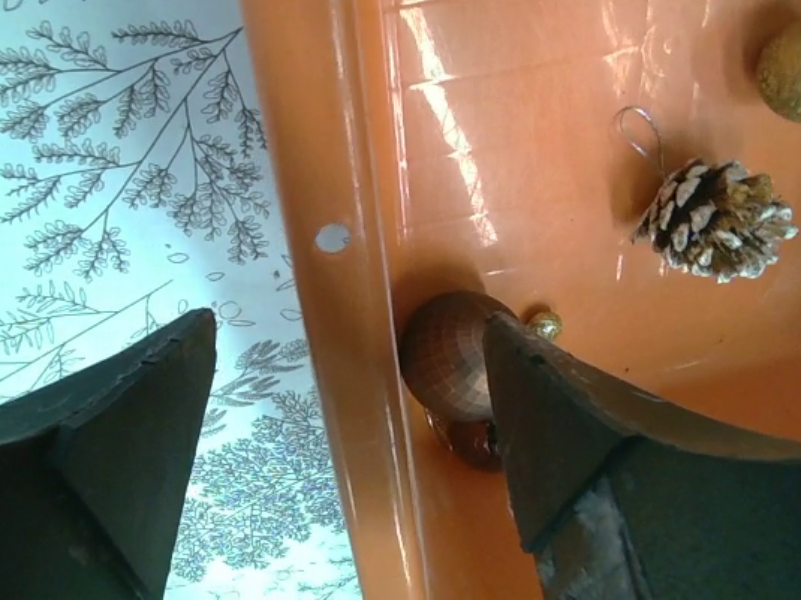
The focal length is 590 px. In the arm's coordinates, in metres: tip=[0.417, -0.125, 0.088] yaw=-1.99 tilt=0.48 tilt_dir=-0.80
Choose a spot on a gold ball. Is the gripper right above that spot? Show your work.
Gold ball: at (795, 57)
Going straight down, the gripper lands at: (311, 218)
Error right in the image ~ 0.160 m
Error up in the image ~ 0.058 m
Image right, in the arm's axes = (cos(yaw), sin(yaw)) = (cos(-1.99), sin(-1.99)) = (-0.407, -0.913)
Image up, in the arm's axes = (-sin(yaw), cos(yaw)) = (0.913, -0.407)
Move = error right * image right + error up * image up = 0.160 * (-0.407, -0.913) + 0.058 * (0.913, -0.407) = (-0.012, -0.170) m
Goal = tip + move = (0.417, -0.125) + (-0.012, -0.170) = (0.405, -0.295) m
Distance to move = sqrt((-0.012)**2 + (-0.170)**2) = 0.170 m
Lined up (within 0.02 m)? 0.170 >= 0.02, so no
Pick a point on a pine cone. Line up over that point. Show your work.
Pine cone: at (716, 222)
Going straight down, the gripper lands at: (311, 218)
Error right in the image ~ 0.139 m
Error up in the image ~ 0.004 m
Image right, in the arm's axes = (cos(yaw), sin(yaw)) = (cos(-1.99), sin(-1.99)) = (-0.407, -0.913)
Image up, in the arm's axes = (-sin(yaw), cos(yaw)) = (0.913, -0.407)
Move = error right * image right + error up * image up = 0.139 * (-0.407, -0.913) + 0.004 * (0.913, -0.407) = (-0.053, -0.129) m
Goal = tip + move = (0.417, -0.125) + (-0.053, -0.129) = (0.364, -0.254) m
Distance to move = sqrt((-0.053)**2 + (-0.129)**2) = 0.139 m
Lined up to begin with (within 0.02 m)? 0.139 >= 0.02, so no
